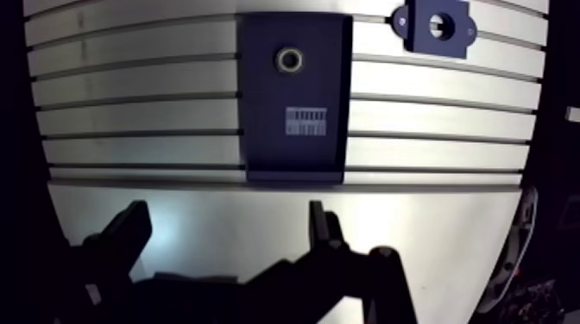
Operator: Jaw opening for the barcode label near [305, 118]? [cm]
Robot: Around 3.5 centimeters.
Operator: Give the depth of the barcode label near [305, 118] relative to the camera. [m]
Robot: Around 0.412 meters.
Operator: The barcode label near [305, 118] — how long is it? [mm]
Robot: Around 50 millimeters.
